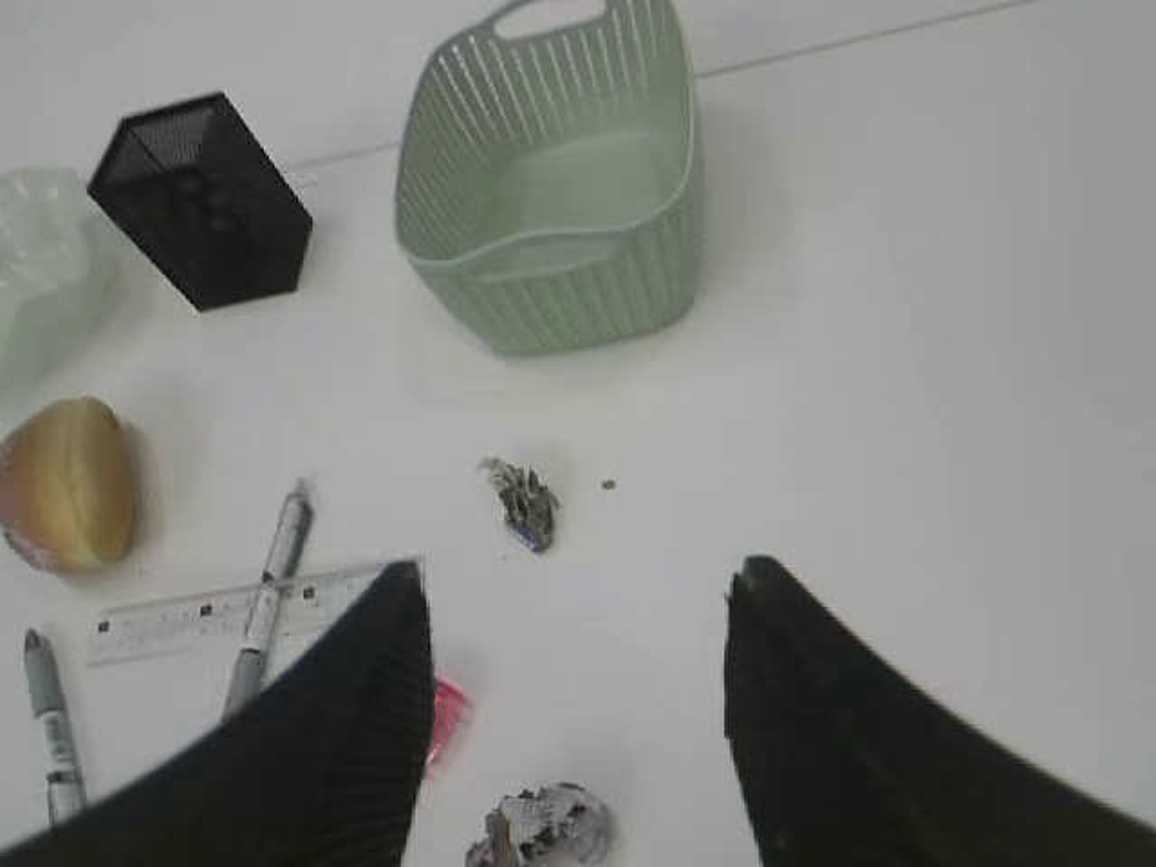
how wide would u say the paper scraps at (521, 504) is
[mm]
24 millimeters

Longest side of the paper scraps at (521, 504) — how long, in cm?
4.4 centimeters

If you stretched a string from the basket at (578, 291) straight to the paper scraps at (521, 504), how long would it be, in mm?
105 millimeters

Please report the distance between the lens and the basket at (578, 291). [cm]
42.4 centimeters

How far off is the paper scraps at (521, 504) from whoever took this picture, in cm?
41.3 centimeters

